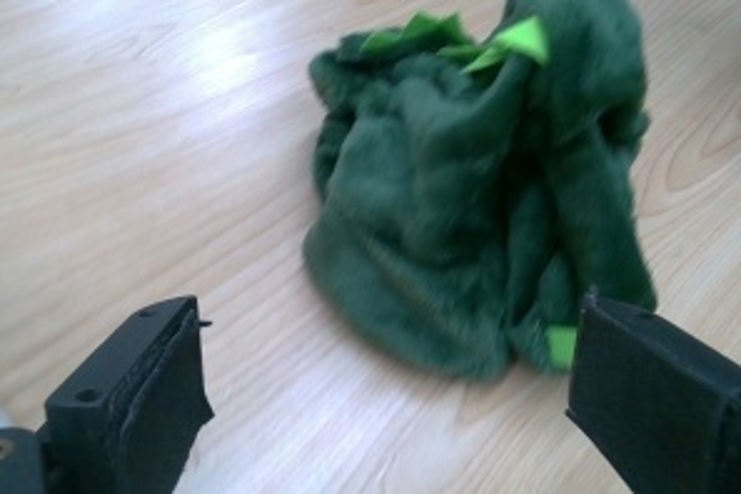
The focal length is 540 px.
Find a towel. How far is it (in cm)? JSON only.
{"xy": [480, 198], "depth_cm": 18.1}
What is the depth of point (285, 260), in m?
0.241
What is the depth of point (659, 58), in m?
0.344
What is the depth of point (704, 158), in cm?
29.6
